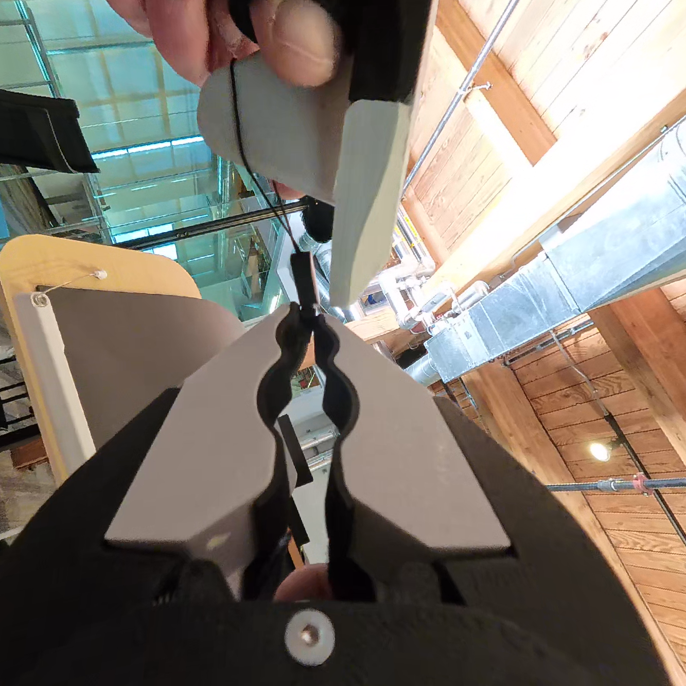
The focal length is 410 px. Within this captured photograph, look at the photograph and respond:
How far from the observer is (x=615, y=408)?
2.818 m

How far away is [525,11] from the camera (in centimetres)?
253.5

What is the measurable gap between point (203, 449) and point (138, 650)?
0.117 ft

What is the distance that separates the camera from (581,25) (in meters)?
2.317

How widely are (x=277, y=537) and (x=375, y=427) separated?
0.093ft

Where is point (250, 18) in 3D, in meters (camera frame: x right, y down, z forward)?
(-0.023, -0.079, 0.102)

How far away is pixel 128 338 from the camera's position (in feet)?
1.296

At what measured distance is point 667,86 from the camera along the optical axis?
63.54 inches

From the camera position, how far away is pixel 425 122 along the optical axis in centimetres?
348.0

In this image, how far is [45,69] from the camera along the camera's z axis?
4.197 metres

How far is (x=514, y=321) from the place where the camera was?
2.173 metres

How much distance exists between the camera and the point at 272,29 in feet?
0.316

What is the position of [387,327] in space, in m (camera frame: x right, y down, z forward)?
(0.313, -0.106, 3.209)

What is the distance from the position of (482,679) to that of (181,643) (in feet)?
0.114

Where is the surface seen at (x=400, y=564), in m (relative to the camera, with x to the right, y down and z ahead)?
(0.009, 0.036, 0.066)
